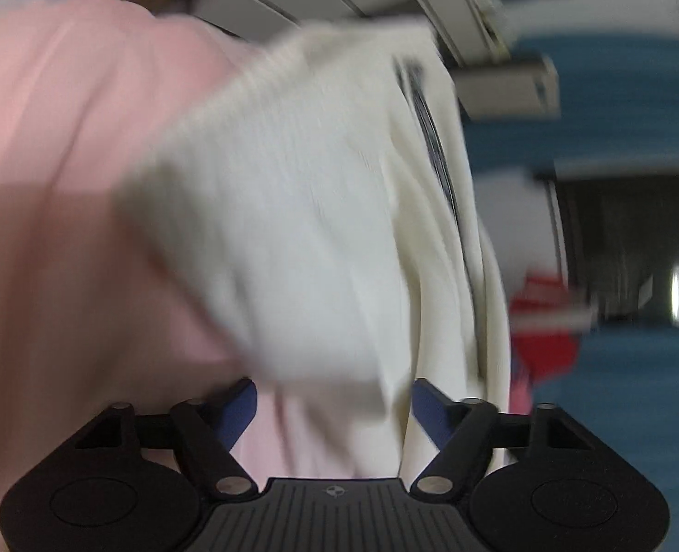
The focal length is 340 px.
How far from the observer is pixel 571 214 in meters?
1.415

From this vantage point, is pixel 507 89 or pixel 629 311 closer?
pixel 507 89

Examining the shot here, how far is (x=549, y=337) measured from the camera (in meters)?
1.132

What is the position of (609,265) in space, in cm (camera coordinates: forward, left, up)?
(131.5, -133.5, 8.5)

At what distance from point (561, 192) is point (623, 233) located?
1.301ft

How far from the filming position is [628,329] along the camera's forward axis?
45.22 inches

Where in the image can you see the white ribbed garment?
(314, 213)

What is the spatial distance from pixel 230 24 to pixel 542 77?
93.4cm

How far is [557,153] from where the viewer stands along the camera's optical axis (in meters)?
1.281

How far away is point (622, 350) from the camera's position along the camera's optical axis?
3.800 ft

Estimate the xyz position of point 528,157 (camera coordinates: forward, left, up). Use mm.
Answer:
(1365, -878, 568)

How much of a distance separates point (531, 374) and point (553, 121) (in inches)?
45.42

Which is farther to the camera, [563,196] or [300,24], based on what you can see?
[563,196]

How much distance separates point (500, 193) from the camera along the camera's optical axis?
61.97 inches

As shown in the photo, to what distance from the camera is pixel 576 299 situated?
1.029 m

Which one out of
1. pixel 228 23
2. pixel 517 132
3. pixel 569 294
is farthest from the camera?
pixel 517 132

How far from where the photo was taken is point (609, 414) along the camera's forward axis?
3.900 feet

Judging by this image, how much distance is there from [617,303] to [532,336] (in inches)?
25.34

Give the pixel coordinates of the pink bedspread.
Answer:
(56, 167)
